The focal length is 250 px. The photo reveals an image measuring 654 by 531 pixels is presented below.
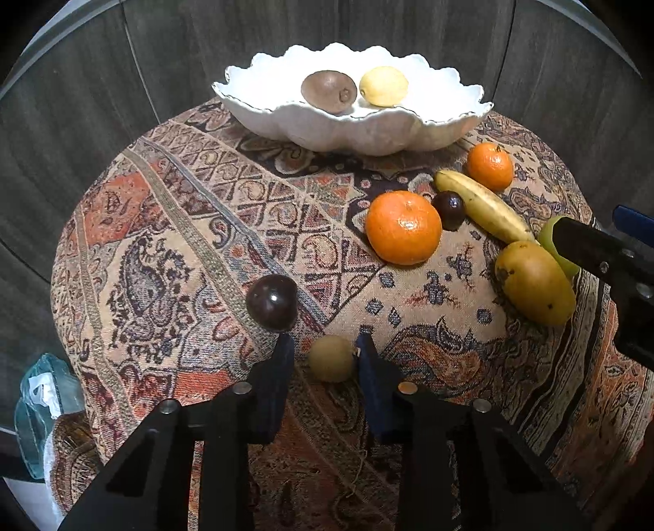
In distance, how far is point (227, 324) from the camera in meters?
0.132

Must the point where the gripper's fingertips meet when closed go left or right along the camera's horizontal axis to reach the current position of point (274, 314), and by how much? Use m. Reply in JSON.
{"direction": "left", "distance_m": 0.024}

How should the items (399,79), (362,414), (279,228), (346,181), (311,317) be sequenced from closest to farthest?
(362,414)
(311,317)
(279,228)
(346,181)
(399,79)

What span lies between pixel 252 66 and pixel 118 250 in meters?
0.263

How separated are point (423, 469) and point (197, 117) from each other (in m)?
0.410

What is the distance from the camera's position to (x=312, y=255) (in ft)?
0.507

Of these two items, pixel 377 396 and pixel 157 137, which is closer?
pixel 377 396

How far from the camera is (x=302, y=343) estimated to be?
12.7 cm

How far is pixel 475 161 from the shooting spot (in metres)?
0.175

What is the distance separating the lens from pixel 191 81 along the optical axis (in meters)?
0.298

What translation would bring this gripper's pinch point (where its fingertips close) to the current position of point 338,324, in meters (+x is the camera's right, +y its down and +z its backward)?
(0.008, -0.009, -0.002)

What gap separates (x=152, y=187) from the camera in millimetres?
198

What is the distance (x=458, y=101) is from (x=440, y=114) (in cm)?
3.0

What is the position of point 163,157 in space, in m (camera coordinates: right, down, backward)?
(-0.186, -0.139, -0.224)

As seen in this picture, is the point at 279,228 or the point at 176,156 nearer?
the point at 279,228

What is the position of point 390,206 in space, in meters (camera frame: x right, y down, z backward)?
(0.037, -0.039, -0.132)

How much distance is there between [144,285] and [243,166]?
0.132 meters

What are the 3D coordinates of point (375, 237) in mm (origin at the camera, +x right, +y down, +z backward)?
(28, -22, -136)

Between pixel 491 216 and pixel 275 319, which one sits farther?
pixel 491 216

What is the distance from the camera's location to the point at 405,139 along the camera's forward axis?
0.151m

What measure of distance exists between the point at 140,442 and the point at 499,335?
0.177 meters

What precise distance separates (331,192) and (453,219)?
9.1cm

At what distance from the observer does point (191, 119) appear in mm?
269

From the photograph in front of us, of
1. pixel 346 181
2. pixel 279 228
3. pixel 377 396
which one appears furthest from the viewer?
pixel 346 181

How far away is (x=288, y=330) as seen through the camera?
0.424 feet

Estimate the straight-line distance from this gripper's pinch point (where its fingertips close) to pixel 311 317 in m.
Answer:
0.015

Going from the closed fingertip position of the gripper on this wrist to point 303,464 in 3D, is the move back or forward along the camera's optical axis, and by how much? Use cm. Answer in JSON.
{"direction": "back", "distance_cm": 3.4}
